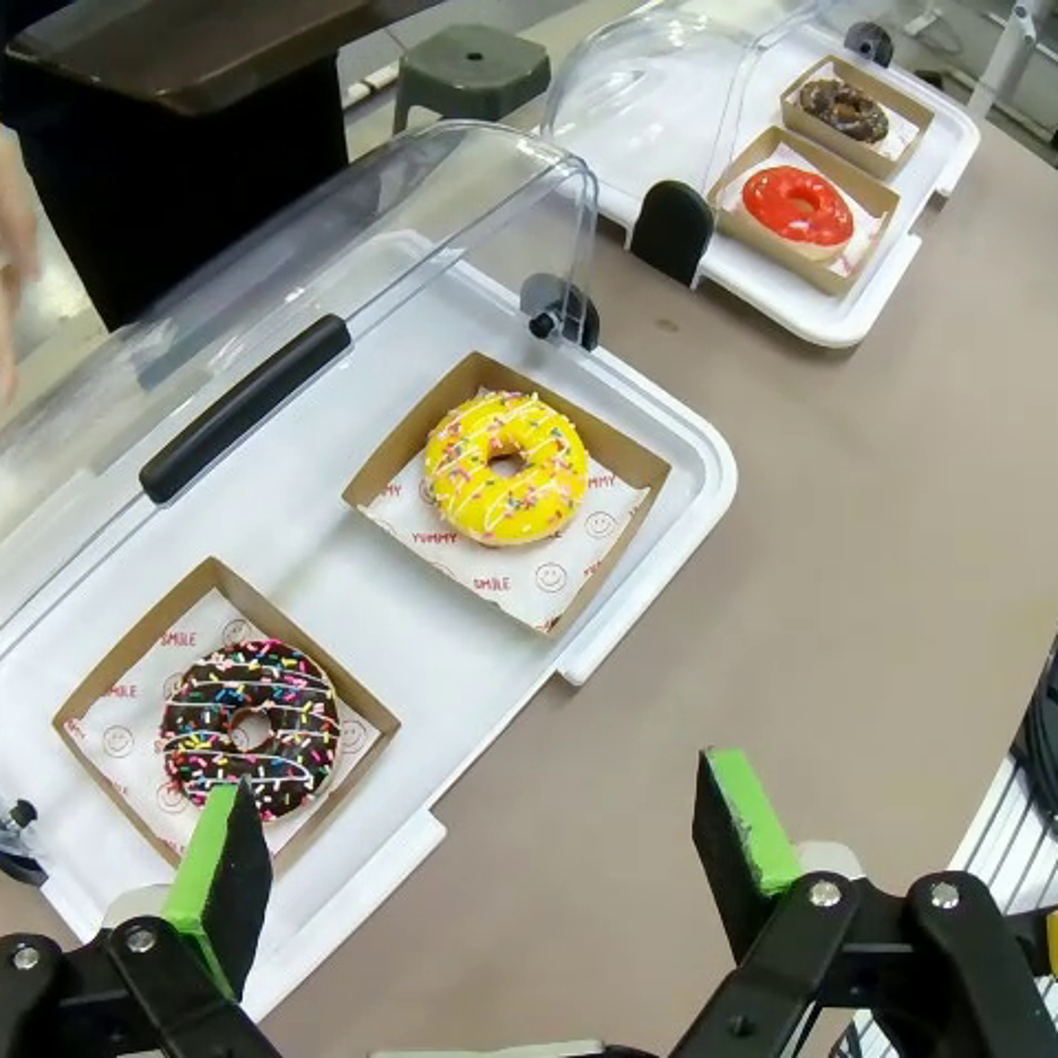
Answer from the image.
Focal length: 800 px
Of the sprinkled chocolate donut at 272,682 or the yellow donut at 497,508, which would a left-moving sweep hit last?
A. the sprinkled chocolate donut B. the yellow donut
-> A.
If I want to set a napkin beside the yellow donut at 497,508 on the side facing the sprinkled chocolate donut at 272,682, which side of the yellow donut at 497,508 is that in the image, right or left?
A. right B. left
-> B.
